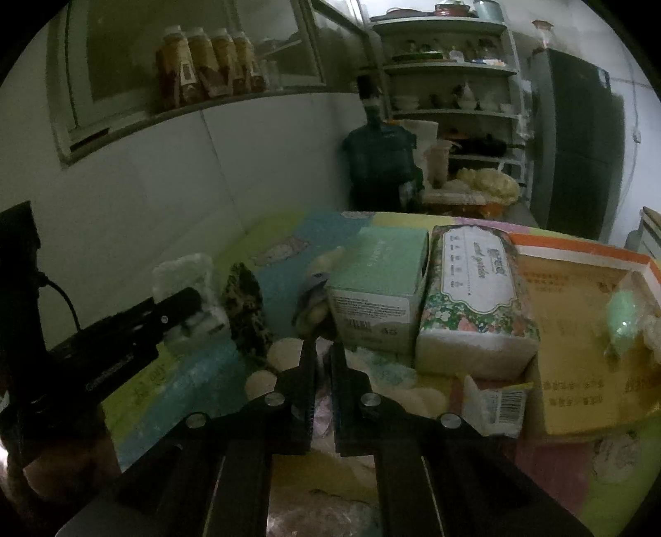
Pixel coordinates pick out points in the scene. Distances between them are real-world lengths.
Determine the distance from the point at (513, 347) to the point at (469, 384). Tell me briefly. The distance is about 3.6 cm.
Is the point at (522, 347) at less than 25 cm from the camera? yep
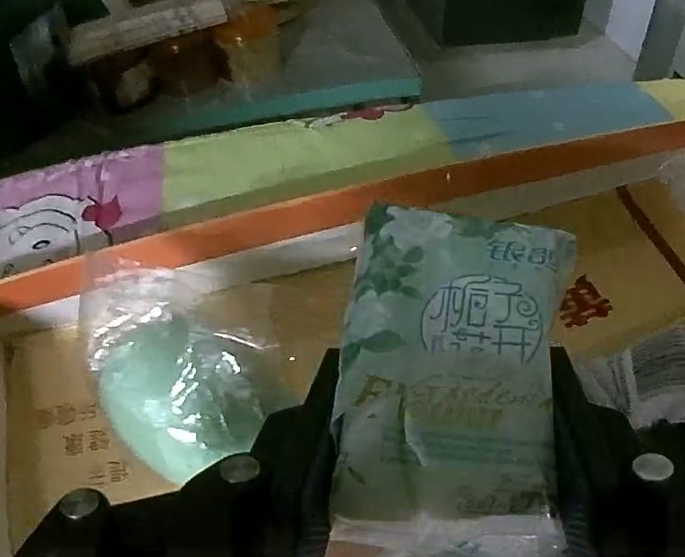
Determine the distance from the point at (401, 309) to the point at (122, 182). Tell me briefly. The distance is about 17.5 cm.
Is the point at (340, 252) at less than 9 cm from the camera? nope
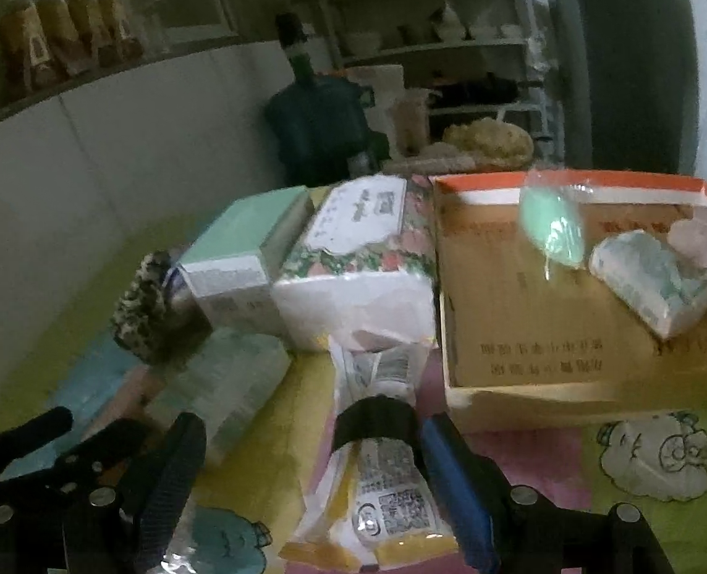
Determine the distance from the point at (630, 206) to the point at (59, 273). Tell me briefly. The distance is about 63.9 cm.
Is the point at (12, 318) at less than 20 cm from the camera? nope
